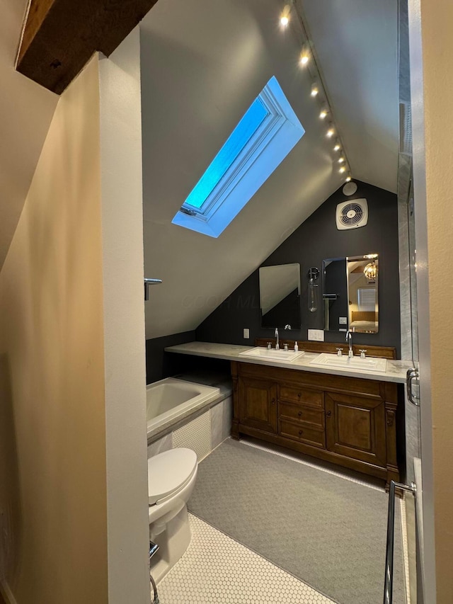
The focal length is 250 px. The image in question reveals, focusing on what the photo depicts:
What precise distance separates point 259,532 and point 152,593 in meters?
0.63

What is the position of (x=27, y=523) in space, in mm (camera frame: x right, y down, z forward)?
(-870, 967, 1079)

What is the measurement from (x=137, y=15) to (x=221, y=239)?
1.63 meters

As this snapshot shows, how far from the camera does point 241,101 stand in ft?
4.47

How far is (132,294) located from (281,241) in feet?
7.48

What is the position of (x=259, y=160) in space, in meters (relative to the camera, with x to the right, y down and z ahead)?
(0.25, -1.08, 1.89)

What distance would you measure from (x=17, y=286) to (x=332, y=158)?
2.27 metres

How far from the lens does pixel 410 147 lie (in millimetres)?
1191

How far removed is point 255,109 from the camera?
1.76m

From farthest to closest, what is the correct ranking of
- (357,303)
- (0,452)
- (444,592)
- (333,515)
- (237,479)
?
(357,303), (237,479), (333,515), (0,452), (444,592)

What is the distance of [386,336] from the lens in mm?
2195

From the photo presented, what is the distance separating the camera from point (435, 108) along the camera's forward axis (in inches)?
11.5

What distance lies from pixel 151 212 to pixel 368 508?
95.7 inches

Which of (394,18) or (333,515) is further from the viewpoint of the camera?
(333,515)

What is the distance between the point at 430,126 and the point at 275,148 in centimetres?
179

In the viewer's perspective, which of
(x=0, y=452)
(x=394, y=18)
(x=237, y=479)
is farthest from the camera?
(x=237, y=479)

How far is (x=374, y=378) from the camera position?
5.76 ft

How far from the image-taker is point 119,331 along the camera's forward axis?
2.20 ft

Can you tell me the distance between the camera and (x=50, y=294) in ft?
2.89

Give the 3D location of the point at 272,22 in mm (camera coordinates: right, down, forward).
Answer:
(197, -1208, 1067)

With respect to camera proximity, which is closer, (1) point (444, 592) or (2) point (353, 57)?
(1) point (444, 592)

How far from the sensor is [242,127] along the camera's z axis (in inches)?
72.0
